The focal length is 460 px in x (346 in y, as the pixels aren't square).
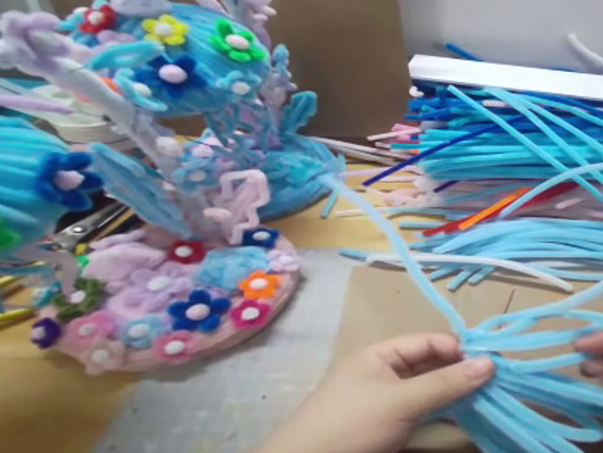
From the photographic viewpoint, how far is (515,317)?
236 millimetres

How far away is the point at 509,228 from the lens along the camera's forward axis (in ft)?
1.201

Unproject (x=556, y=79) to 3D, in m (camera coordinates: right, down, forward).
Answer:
(0.250, -0.201, 0.400)

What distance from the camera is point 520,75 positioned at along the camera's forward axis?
41.3 cm

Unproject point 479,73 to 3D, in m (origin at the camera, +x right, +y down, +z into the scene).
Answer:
(0.171, -0.205, 0.419)

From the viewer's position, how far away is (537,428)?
216 mm

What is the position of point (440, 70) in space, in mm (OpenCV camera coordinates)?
(130, -205, 423)

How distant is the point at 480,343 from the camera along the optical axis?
23.8cm

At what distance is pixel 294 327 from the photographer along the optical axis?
0.368 meters

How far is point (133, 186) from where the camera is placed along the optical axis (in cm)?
37.8

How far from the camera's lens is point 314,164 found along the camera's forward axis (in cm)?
47.2

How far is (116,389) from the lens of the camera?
1.210 ft
